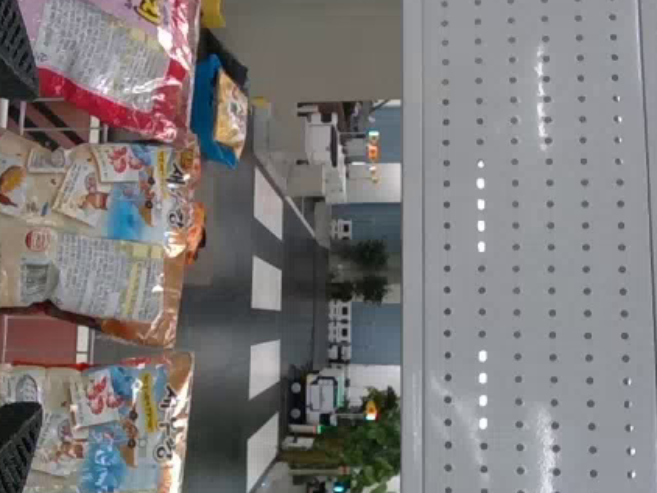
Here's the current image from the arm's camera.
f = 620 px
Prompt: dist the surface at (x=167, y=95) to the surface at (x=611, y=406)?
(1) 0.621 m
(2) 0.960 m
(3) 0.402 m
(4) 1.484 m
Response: (3)

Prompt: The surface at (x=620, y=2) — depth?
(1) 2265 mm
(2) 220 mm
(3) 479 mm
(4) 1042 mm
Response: (3)

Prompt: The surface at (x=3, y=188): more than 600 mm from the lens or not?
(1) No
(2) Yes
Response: (1)

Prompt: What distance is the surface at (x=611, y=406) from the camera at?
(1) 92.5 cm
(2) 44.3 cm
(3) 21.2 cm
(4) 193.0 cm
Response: (2)

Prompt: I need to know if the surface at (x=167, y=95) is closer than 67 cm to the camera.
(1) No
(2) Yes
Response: (2)

